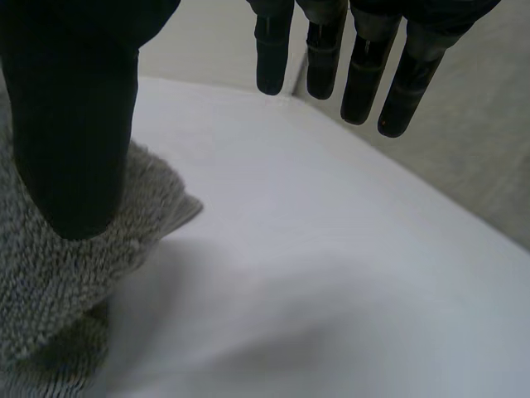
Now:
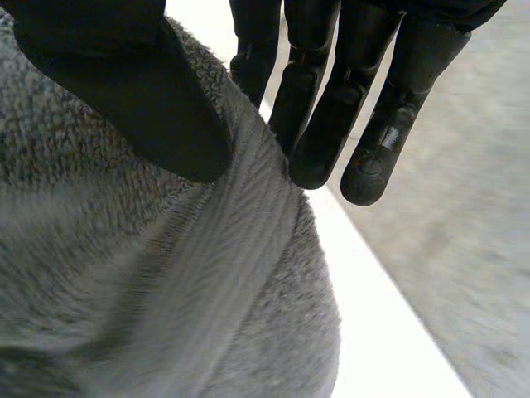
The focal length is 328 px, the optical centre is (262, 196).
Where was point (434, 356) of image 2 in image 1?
out of view
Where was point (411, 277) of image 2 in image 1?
[520, 222]
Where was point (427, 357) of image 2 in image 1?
out of view
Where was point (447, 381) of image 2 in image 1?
out of view
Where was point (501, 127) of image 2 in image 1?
out of view
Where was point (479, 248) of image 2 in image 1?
out of view
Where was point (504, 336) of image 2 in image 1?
out of view
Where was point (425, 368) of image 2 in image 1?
out of view
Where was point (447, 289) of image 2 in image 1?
out of view
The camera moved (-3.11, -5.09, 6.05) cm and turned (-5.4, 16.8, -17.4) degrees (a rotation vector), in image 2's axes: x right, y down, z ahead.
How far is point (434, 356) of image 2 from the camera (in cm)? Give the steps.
Match in image 1: out of view, so can't triangulate
Depth by eye ≈ 47.7 cm
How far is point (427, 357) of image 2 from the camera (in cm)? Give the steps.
Match in image 1: out of view, so can't triangulate
Depth by eye ≈ 46.0 cm
